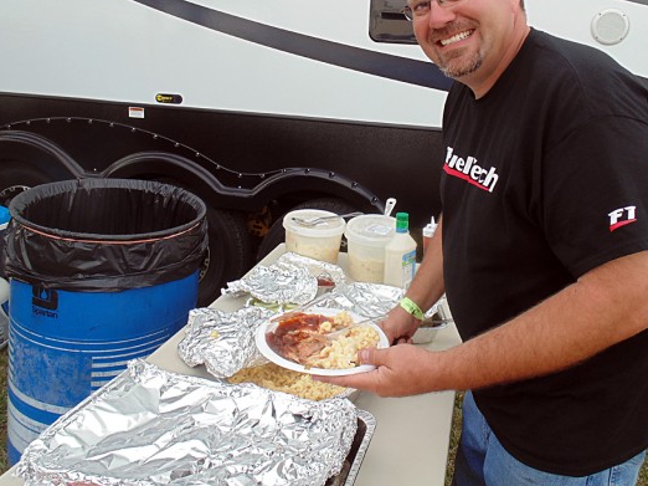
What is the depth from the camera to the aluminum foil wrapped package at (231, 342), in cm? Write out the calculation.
Opposite edges: (178, 354), (261, 354)
Actual size across the line of sight ~ 22.5 cm
Size in the image = 261 - 178 = 83 px
Focal length ~ 600 px
Depth = focal length * actual size / size in the image = 600 * 22.5 / 83 = 162.7 cm
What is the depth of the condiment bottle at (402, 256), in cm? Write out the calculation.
Opposite edges: (402, 212), (398, 287)
Actual size across the line of sight ~ 27.3 cm
Size in the image = sqrt((402 - 398)**2 + (287 - 212)**2) = 75 px
Depth = focal length * actual size / size in the image = 600 * 27.3 / 75 = 218.4 cm
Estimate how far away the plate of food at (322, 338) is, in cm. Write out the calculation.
Opposite edges: (255, 341), (388, 341)
Actual size across the line of sight ~ 35.6 cm
Size in the image = 388 - 255 = 133 px
Depth = focal length * actual size / size in the image = 600 * 35.6 / 133 = 160.6 cm
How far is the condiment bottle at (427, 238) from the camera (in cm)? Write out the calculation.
Opposite edges: (434, 216), (424, 256)
Actual size across the line of sight ~ 16.2 cm
Size in the image = sqrt((434 - 424)**2 + (256 - 216)**2) = 41 px
Depth = focal length * actual size / size in the image = 600 * 16.2 / 41 = 237.1 cm
